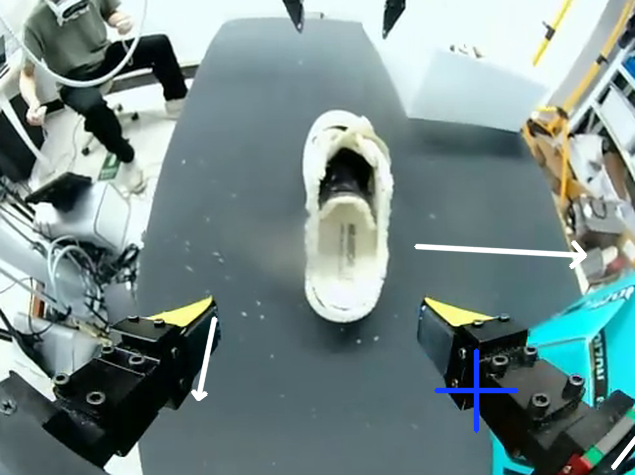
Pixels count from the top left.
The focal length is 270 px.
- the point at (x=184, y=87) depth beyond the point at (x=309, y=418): 93.9 cm
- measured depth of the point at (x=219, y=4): 100.2 cm
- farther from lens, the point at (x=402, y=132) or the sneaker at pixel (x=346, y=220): the point at (x=402, y=132)
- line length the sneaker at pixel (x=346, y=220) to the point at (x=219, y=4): 152.2 cm
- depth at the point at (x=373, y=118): 40.4 cm
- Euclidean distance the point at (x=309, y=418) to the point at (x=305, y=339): 8.7 cm
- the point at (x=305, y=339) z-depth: 26.8 cm
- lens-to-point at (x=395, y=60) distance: 41.5 cm
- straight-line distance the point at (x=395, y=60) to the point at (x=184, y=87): 123.8 cm
